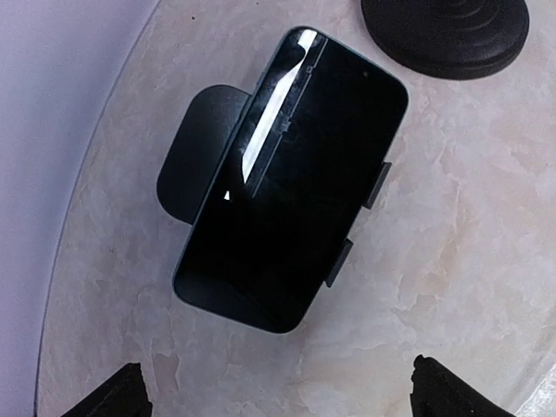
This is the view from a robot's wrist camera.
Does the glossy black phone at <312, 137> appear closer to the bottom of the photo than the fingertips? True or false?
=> false
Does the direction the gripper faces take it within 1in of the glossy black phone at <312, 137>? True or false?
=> false
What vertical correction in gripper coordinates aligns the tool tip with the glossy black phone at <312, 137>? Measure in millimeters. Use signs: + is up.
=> 58
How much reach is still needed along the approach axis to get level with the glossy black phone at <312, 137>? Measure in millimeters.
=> 81
